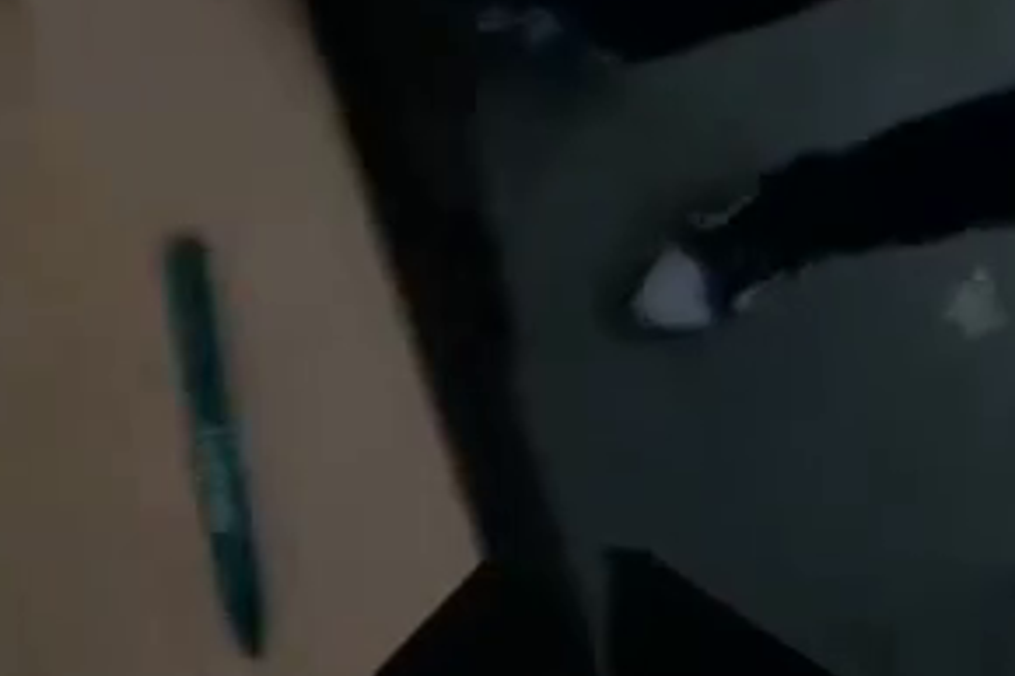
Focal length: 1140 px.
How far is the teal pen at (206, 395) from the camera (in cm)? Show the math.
True span ≈ 9.4 cm
Edges: (180, 236), (250, 654)
Span in pixels = √((250 − 180)² + (654 − 236)²) = 424 px
Depth = focal length × true span ÷ span in pixels = 1140 × 9.4 ÷ 424 = 25.3 cm
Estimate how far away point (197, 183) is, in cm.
25.3
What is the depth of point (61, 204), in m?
0.241
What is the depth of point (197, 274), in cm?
25.2
